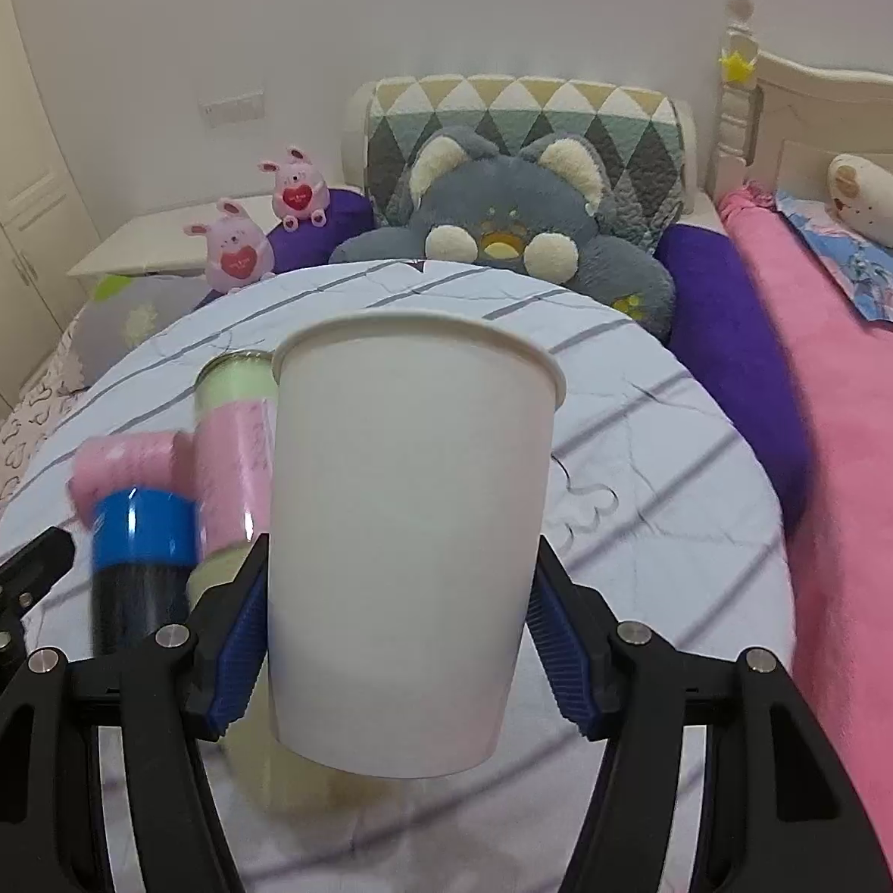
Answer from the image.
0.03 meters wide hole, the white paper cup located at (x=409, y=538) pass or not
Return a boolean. false
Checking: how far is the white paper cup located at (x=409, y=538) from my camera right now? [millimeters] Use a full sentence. Along the camera's viewing axis, the white paper cup located at (x=409, y=538) is 84 millimeters out.
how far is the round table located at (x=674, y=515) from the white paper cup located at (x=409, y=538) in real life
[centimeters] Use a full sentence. From the white paper cup located at (x=409, y=538) to the round table located at (x=674, y=515) it is 20.1 centimeters.
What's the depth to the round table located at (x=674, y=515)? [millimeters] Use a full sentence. From the viewpoint of this photo, the round table located at (x=674, y=515) is 218 millimeters away.
